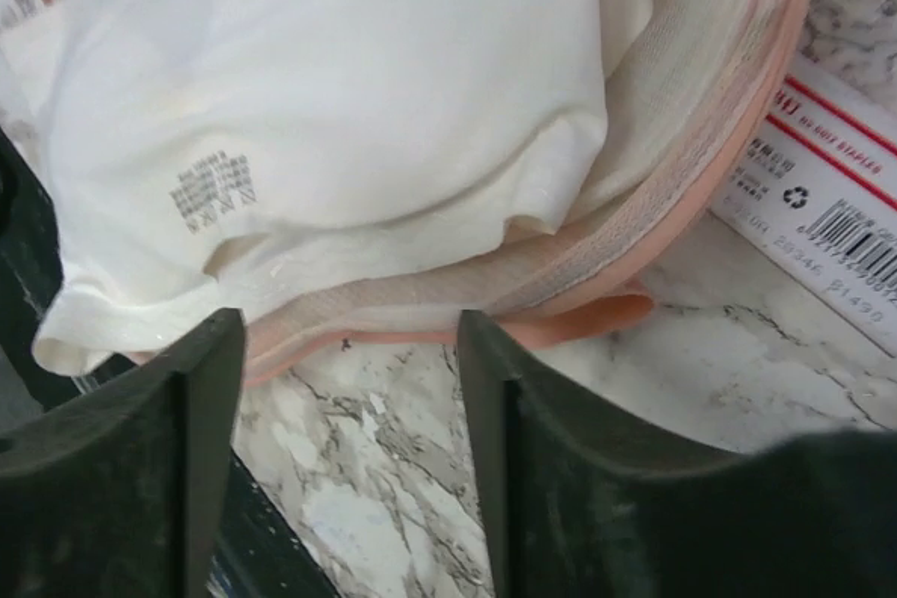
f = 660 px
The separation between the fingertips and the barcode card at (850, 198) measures 112 mm.
